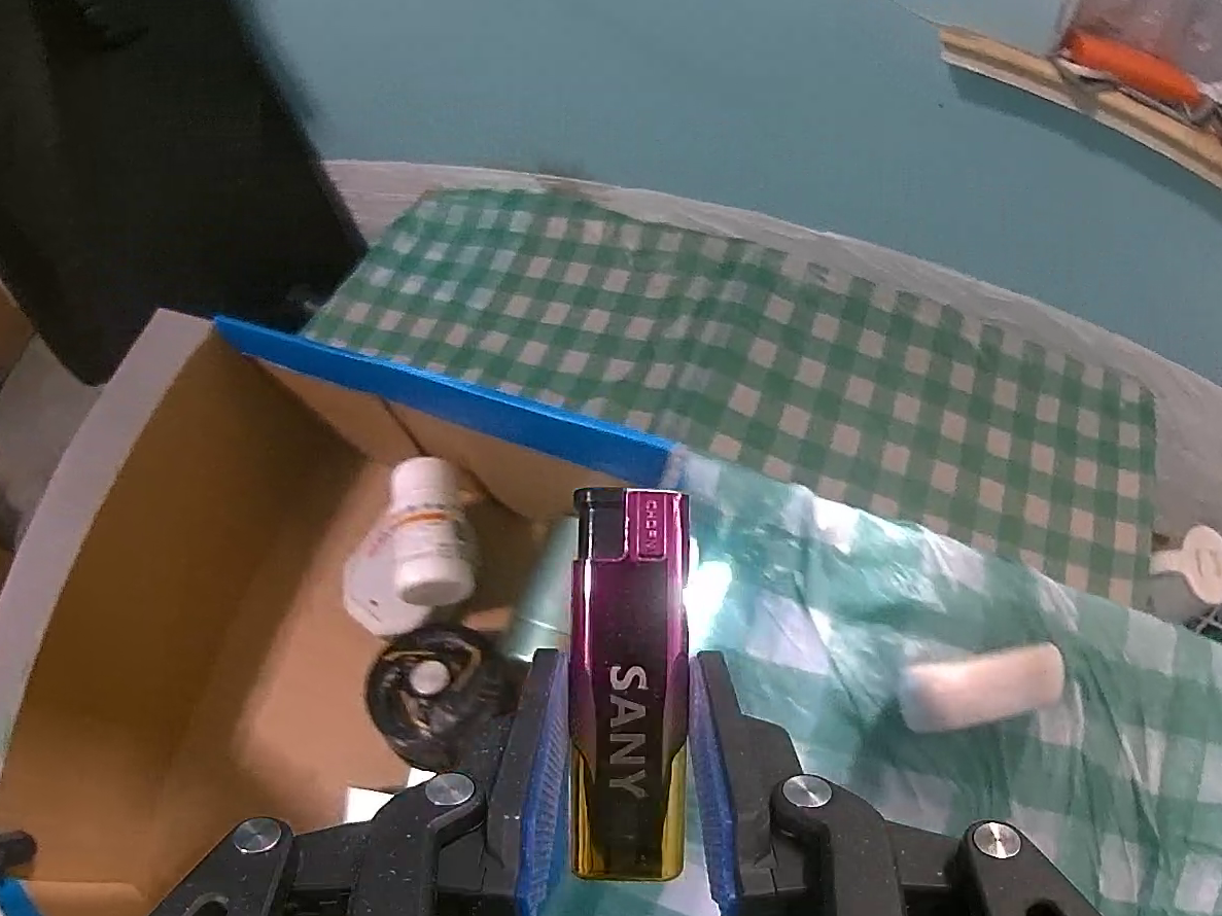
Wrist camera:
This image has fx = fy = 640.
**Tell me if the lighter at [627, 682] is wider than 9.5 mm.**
Yes

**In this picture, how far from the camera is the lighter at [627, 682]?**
105 mm

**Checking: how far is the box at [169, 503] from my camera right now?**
239 mm

